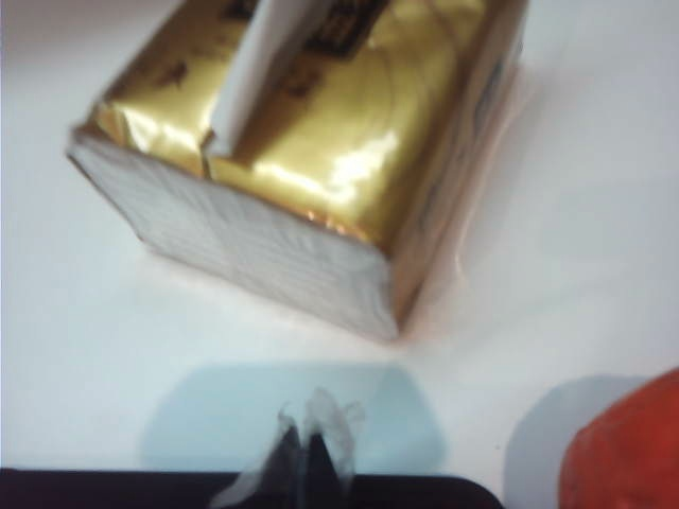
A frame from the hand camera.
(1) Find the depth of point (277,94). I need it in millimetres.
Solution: I'd say 120 millimetres.
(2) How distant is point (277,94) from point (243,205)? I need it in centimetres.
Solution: approx 3.0 centimetres
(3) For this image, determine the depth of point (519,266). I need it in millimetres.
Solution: 158 millimetres or so.
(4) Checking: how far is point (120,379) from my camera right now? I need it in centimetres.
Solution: Its depth is about 15.3 centimetres.
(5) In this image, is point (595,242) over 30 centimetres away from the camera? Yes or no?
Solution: no
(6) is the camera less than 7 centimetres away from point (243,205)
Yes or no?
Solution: no
